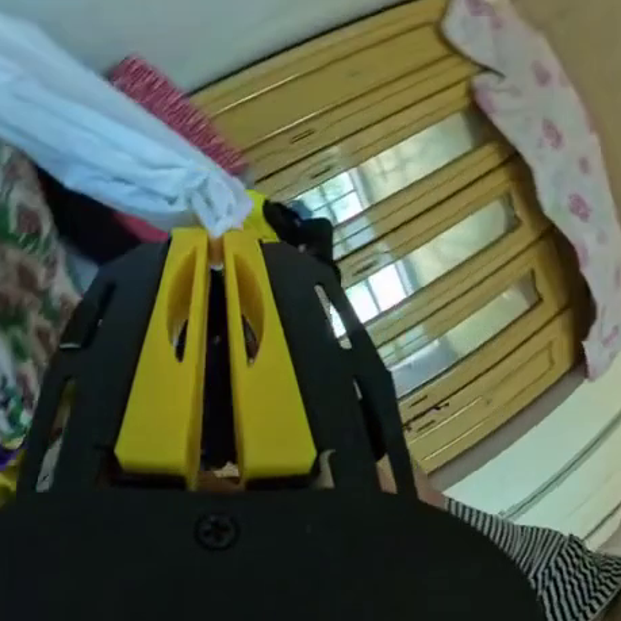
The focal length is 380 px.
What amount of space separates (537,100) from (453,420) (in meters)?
1.486

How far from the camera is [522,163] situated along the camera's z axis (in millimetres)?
1533

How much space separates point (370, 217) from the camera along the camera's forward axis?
151.1cm

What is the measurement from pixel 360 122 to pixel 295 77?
0.310 meters

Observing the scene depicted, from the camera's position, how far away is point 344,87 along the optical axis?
133.0 centimetres

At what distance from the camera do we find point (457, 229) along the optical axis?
1601 mm

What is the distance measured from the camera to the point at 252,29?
42.88 inches

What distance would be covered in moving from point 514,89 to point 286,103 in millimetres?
1026

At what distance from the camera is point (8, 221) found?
1.483ft

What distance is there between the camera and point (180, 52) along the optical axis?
99.8 cm

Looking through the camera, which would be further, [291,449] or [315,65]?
[315,65]

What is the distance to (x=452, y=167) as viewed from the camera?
1505 mm

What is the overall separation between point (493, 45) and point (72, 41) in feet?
5.420

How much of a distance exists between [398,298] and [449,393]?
0.530 metres

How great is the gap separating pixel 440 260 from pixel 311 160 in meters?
0.701

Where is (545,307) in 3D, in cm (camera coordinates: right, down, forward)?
(117.6, 2.9, 175.0)

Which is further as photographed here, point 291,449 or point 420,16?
point 420,16

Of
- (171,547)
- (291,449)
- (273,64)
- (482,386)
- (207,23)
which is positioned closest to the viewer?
(171,547)

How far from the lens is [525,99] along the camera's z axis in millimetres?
1400

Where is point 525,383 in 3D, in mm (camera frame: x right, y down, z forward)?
(1091, 391, 1800)

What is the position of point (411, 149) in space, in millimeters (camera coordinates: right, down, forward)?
(441, -635, 1461)

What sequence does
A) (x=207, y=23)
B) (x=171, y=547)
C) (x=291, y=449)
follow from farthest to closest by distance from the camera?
(x=207, y=23), (x=291, y=449), (x=171, y=547)
